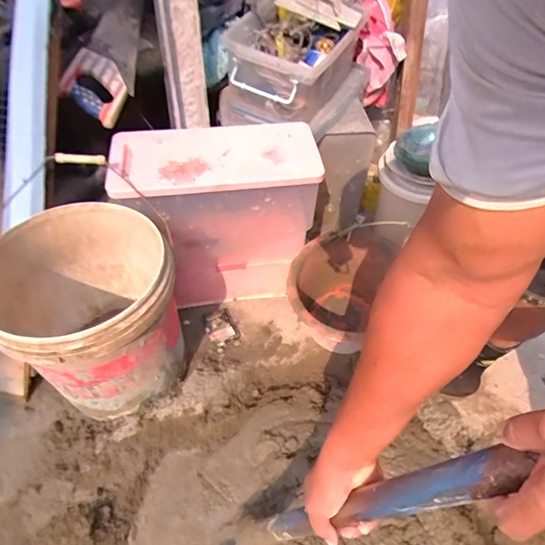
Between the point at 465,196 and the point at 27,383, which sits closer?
the point at 465,196

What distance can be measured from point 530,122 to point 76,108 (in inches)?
35.83

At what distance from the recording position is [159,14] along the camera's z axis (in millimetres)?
835

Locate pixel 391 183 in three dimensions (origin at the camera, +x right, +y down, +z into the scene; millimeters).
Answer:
(303, -226, 1031)

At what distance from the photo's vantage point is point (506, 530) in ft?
0.88

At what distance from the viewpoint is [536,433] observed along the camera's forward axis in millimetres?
249

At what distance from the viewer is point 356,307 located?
3.485 feet

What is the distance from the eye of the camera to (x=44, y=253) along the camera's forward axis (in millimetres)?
799

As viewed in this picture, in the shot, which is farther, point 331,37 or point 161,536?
point 331,37

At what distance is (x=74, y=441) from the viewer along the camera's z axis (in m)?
0.82

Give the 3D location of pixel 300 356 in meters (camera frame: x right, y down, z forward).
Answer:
(0.069, 0.206, 0.977)

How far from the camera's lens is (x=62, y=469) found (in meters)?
0.77

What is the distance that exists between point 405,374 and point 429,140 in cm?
82.4

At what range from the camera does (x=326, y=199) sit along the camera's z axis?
1106 millimetres

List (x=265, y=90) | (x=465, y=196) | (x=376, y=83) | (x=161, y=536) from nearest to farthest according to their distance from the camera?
1. (x=465, y=196)
2. (x=161, y=536)
3. (x=265, y=90)
4. (x=376, y=83)

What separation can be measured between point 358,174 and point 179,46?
1.682ft

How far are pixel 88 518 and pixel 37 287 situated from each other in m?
0.45

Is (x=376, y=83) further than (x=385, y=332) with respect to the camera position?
Yes

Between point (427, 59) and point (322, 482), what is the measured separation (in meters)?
1.38

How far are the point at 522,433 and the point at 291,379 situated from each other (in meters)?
0.70

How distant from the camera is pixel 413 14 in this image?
105.1cm

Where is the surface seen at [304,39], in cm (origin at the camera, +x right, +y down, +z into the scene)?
(6.8, -48.9, 86.8)

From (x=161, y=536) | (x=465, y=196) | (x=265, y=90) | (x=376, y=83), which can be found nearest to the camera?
(x=465, y=196)
